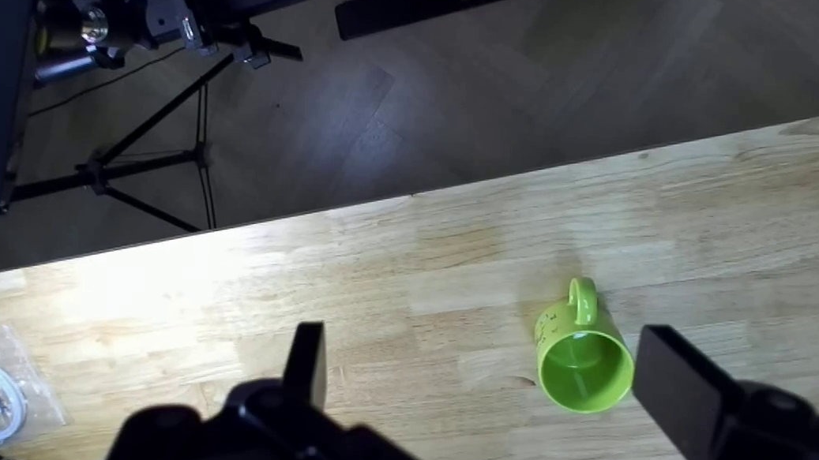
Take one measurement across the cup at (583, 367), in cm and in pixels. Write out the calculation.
Real span: about 11.8 cm
Endpoints: (551, 304), (605, 409)
Span in the image = sqrt((605 - 551)^2 + (409 - 304)^2) = 118 px
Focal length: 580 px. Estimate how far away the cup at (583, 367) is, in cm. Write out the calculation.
Distance = focal length * real span / span in the image = 580 * 11.8 / 118 = 58.0 cm
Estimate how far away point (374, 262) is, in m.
0.657
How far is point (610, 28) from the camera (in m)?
1.199
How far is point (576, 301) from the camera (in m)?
0.555
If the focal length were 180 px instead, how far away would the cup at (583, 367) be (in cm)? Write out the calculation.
Distance = focal length * real span / span in the image = 180 * 11.8 / 118 = 18.0 cm
